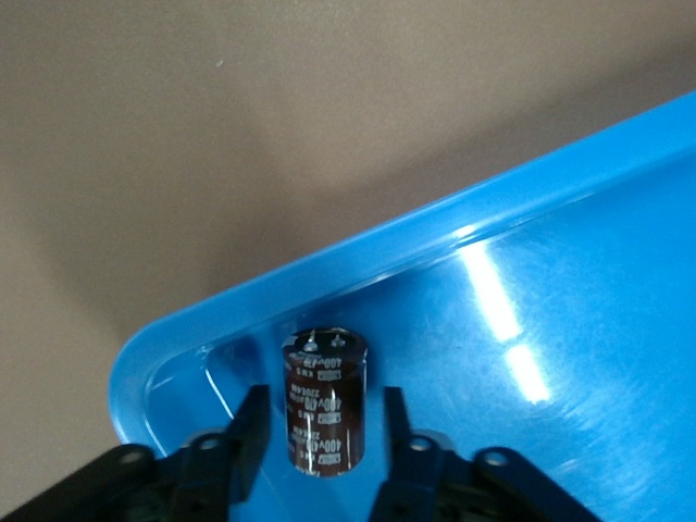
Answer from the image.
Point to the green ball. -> not in frame
